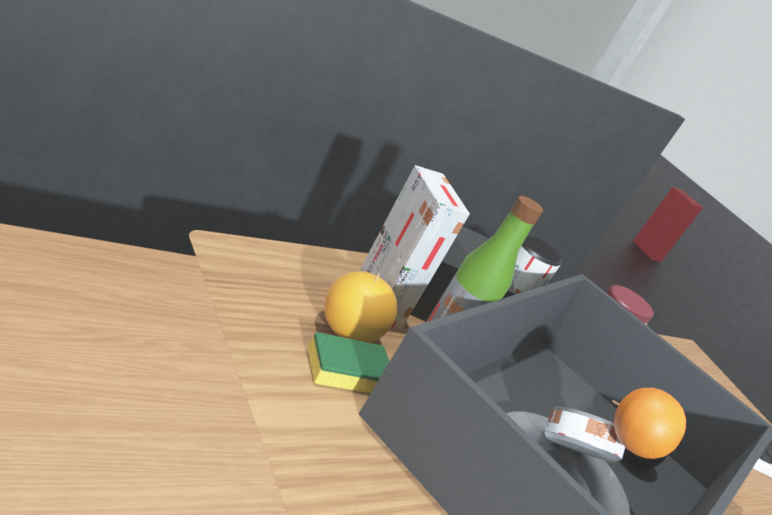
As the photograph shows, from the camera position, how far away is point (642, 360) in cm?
92.8

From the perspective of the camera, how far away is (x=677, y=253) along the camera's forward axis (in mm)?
3958

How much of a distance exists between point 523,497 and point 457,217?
0.322 meters

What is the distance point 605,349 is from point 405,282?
0.314 metres

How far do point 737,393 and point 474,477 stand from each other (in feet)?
2.451

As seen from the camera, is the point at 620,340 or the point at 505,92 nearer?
the point at 620,340

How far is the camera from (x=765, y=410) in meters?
2.734

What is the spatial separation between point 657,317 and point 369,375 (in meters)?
2.577

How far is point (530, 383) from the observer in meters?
0.913

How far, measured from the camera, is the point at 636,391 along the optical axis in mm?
722

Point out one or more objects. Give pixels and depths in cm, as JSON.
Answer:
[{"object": "sponge", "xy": [346, 362], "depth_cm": 74.0}]

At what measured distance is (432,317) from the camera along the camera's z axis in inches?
32.84

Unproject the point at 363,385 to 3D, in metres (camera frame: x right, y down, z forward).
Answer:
(-0.023, 0.135, 0.745)

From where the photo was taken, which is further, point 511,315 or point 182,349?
point 511,315

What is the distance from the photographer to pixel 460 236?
3.180 ft

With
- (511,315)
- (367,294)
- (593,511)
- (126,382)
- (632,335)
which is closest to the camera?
(593,511)

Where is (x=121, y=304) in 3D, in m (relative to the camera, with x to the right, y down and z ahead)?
(-0.262, 0.047, 0.698)

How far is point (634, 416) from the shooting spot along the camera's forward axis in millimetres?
699
